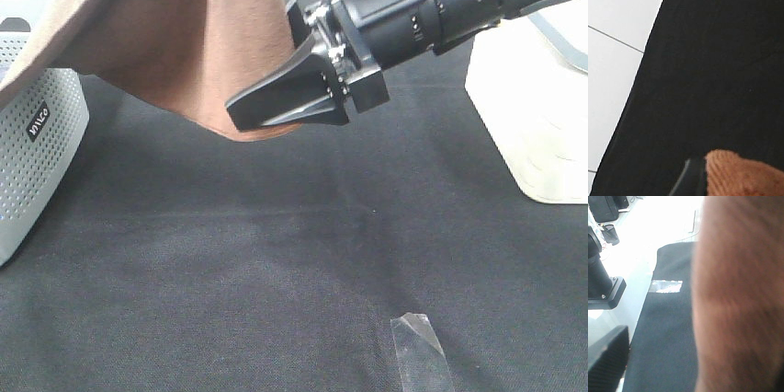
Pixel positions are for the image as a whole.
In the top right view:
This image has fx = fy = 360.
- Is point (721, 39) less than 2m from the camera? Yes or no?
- Yes
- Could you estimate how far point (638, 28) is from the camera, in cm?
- 111.8cm from the camera.
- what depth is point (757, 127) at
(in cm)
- I'd say 72.4cm.
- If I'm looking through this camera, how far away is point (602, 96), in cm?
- 107.6cm.
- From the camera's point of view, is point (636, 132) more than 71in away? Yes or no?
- No
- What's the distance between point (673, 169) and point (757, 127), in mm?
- ~262mm
